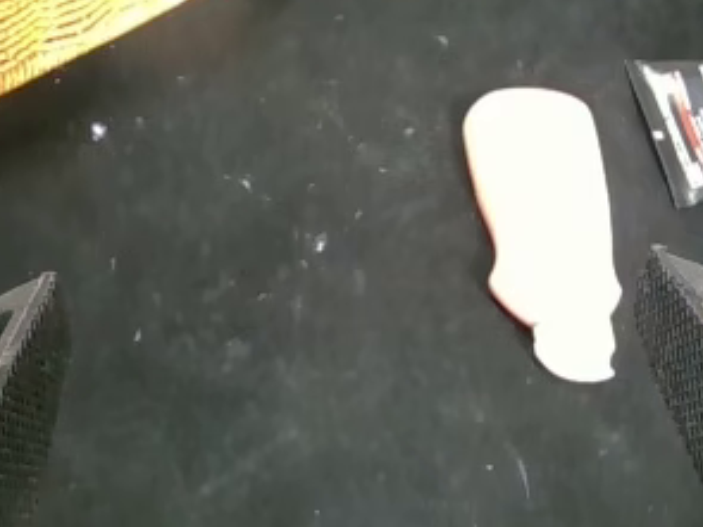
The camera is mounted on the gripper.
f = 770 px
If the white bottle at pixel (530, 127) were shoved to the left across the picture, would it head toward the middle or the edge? the middle
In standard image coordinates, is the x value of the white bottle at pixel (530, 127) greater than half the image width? yes
